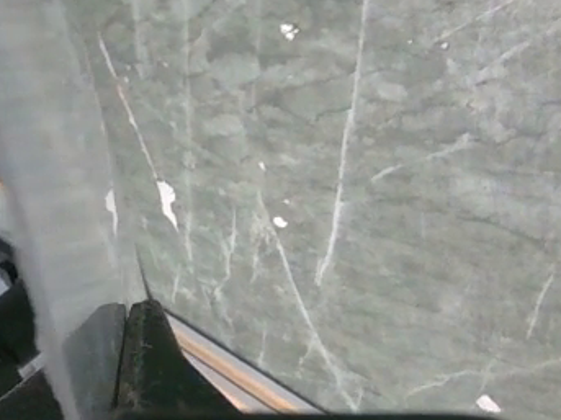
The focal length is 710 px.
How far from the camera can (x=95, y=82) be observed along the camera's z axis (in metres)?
0.344

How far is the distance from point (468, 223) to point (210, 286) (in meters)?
0.189

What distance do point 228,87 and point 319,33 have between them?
58mm

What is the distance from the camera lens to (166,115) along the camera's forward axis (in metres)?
0.316

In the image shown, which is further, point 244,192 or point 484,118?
point 244,192

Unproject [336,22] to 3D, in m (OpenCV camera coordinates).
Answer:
(0.016, -0.057, 0.222)

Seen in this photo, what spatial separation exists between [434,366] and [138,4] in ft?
0.613

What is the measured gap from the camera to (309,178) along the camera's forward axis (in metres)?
0.276

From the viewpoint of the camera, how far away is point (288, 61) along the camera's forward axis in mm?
245

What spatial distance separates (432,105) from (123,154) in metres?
0.198

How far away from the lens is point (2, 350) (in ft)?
1.823

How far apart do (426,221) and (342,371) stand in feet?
0.411

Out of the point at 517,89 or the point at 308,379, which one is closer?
the point at 517,89

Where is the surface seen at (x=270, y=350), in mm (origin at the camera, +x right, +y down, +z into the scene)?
(-6, 76, 388)

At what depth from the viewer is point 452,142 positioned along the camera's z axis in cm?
22.0

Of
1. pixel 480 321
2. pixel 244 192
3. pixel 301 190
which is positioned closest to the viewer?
pixel 480 321

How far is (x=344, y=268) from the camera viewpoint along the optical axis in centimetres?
29.6

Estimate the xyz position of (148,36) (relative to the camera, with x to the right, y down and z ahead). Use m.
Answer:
(-0.055, -0.072, 0.291)

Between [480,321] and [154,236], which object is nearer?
[480,321]

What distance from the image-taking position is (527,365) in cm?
25.7

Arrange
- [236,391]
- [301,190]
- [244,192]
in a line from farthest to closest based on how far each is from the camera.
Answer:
[236,391], [244,192], [301,190]

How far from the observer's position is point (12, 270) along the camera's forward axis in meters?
0.650

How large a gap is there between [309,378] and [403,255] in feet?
0.440
